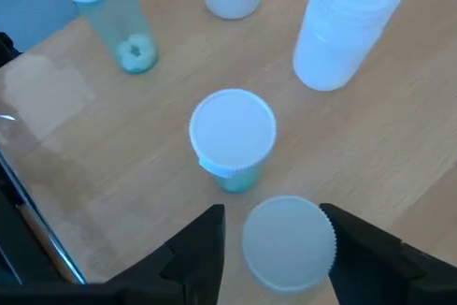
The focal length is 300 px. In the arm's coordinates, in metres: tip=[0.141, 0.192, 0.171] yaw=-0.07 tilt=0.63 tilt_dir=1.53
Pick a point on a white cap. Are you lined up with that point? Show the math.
White cap: pixel (290, 239)
Going straight down, the gripper lands at: (270, 216)
Offset right in the image ~ 0.004 m
Offset up in the image ~ -0.009 m
Image right, in the arm's axes = (cos(yaw), sin(yaw)) = (cos(-0.07), sin(-0.07)) = (0.998, -0.070)
Image up, in the arm's axes = (-sin(yaw), cos(yaw)) = (0.070, 0.998)
Move = offset right * image right + offset up * image up = 0.004 * (0.998, -0.070) + (-0.009) * (0.070, 0.998) = (0.003, -0.009) m
Target = tip + move = (0.141, 0.192) + (0.003, -0.009) = (0.144, 0.183) m
Length of the move = sqrt(0.003**2 + (-0.009)**2) = 0.009 m
Lined up (within 0.02 m)? 0.009 < 0.02, so yes
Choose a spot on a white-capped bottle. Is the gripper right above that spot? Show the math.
White-capped bottle: pixel (343, 24)
Going straight down, the gripper lands at: (270, 216)
Offset right in the image ~ 0.028 m
Offset up in the image ~ 0.071 m
Image right, in the arm's axes = (cos(yaw), sin(yaw)) = (cos(-0.07), sin(-0.07)) = (0.998, -0.070)
Image up, in the arm's axes = (-sin(yaw), cos(yaw)) = (0.070, 0.998)
Move = offset right * image right + offset up * image up = 0.028 * (0.998, -0.070) + 0.071 * (0.070, 0.998) = (0.033, 0.069) m
Target = tip + move = (0.141, 0.192) + (0.033, 0.069) = (0.174, 0.261) m
Length of the move = sqrt(0.033**2 + 0.069**2) = 0.076 m
Lined up (within 0.02 m)? 0.076 >= 0.02, so no
